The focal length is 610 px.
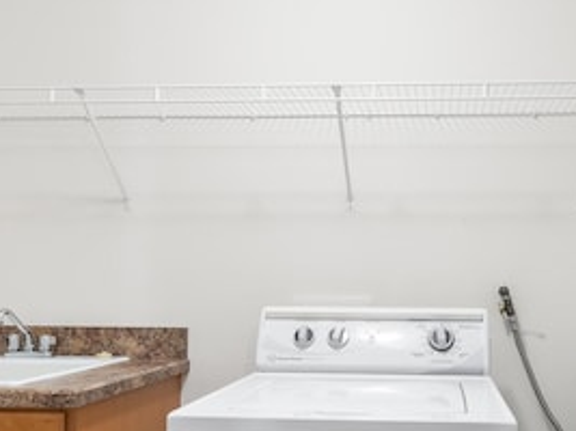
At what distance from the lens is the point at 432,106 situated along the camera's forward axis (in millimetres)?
1945

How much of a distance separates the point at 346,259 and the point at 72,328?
0.94 metres

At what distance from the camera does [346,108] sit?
2.02 metres

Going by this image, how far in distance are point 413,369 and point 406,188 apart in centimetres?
61

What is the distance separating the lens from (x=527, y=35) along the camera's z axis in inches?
76.2

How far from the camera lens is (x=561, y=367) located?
1.77m

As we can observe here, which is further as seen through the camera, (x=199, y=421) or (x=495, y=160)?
(x=495, y=160)

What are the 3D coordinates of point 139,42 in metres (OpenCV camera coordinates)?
(-0.47, -0.57, 2.25)

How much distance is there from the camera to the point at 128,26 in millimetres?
2269

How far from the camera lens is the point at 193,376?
6.75 ft

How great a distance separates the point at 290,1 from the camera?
2146 millimetres

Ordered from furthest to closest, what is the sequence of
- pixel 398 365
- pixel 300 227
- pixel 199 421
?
pixel 300 227, pixel 398 365, pixel 199 421

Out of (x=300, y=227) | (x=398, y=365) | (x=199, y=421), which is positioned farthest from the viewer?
(x=300, y=227)

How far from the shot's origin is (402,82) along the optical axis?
1830mm

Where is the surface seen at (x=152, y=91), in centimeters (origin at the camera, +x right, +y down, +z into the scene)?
(-43, -40, 219)

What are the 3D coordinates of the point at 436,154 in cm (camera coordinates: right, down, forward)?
(49, -20, 196)

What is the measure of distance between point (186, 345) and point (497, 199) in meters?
1.13

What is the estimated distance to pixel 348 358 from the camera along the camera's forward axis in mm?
1734

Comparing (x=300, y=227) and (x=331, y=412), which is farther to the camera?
(x=300, y=227)

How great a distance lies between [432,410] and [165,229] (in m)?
1.24

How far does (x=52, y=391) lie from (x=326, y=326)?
730 millimetres

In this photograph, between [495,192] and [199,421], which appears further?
[495,192]

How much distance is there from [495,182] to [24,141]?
1.60 m
